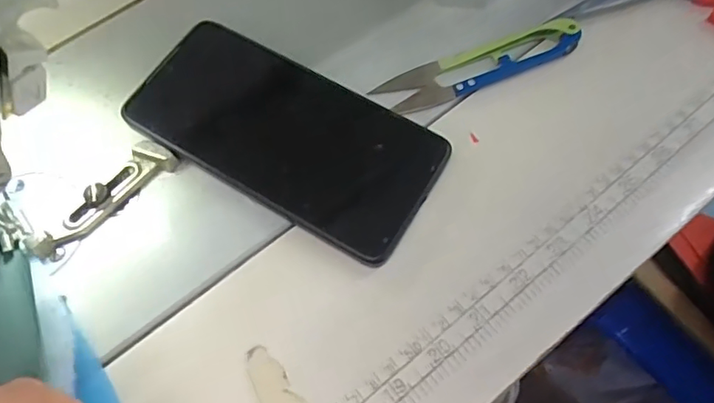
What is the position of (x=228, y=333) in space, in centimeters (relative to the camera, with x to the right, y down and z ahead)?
(-6.0, 6.2, 25.5)

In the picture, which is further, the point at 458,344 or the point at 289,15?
the point at 289,15

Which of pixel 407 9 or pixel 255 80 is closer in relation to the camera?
pixel 255 80

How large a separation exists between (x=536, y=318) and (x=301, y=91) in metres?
0.17

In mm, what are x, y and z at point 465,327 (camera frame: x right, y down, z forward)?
(50, 58, 250)

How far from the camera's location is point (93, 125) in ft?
1.00

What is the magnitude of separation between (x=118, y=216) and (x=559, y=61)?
0.827 ft

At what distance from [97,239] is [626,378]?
582 millimetres

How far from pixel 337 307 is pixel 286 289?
0.087 feet

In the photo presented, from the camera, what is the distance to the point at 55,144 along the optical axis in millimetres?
297

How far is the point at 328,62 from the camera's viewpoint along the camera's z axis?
307 millimetres

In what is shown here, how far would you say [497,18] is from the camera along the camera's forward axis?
1.039 feet

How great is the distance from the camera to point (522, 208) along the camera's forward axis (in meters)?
0.28

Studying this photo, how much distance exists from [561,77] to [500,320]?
0.473ft

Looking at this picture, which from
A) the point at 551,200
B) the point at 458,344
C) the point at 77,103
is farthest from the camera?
the point at 77,103

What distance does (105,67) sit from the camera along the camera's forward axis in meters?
0.32

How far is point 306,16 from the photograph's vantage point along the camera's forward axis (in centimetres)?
32.3

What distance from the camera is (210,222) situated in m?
0.28

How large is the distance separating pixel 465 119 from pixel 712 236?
0.32 meters

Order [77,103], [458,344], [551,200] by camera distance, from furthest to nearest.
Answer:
[77,103] → [551,200] → [458,344]

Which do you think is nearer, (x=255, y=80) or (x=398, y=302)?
(x=398, y=302)

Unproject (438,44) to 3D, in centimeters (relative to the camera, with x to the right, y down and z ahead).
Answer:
(4.7, -9.0, 31.4)

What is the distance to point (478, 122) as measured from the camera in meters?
0.29
